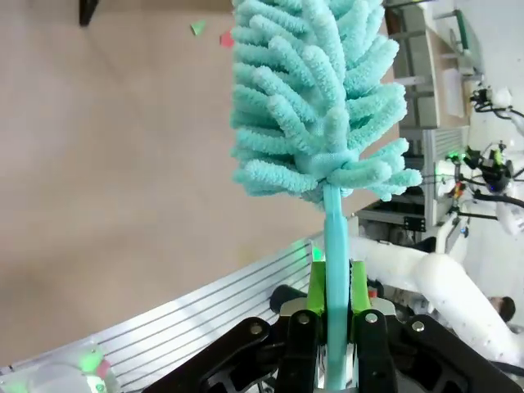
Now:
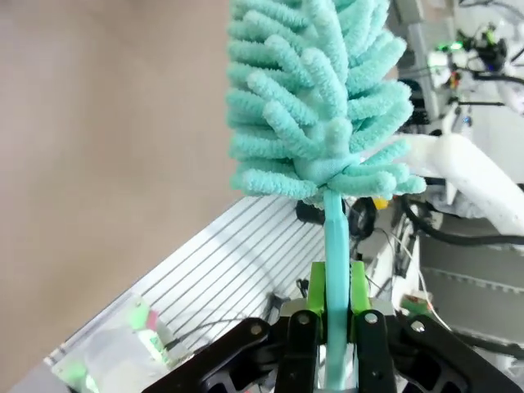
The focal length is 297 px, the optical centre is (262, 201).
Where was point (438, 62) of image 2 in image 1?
[445, 171]
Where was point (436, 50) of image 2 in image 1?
[446, 158]
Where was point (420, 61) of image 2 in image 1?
[428, 168]
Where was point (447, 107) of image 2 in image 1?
[446, 216]
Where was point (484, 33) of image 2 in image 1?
[493, 152]
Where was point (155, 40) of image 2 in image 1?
[166, 112]
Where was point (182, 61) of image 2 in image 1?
[186, 139]
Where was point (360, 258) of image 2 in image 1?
hidden
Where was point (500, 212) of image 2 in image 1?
[473, 335]
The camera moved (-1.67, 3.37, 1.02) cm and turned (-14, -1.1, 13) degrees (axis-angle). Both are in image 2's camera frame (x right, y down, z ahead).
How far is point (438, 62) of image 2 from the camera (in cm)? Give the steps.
Match in image 1: (445, 171)
Lens distortion: too large to triangulate
Depth by eye ≈ 140.5 cm
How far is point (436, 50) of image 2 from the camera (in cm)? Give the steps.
Match in image 1: (446, 158)
Lens distortion: too large to triangulate
Depth by eye ≈ 158.5 cm
